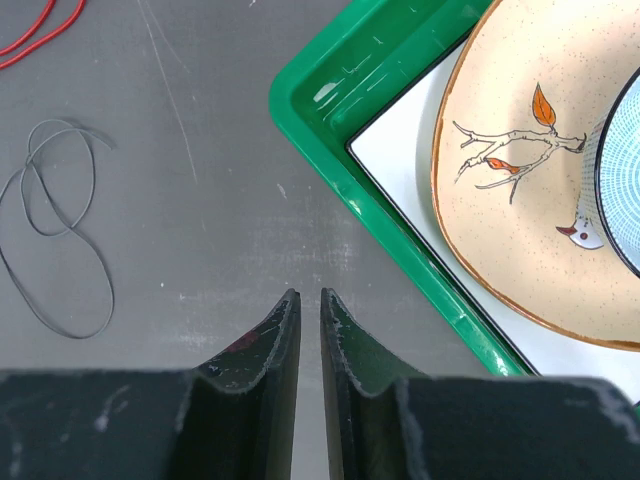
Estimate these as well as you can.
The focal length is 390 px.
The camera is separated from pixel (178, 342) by twenty-eight centimetres.
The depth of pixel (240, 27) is twenty-five centimetres.
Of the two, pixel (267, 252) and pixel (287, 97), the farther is pixel (267, 252).
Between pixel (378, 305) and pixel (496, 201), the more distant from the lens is pixel (378, 305).
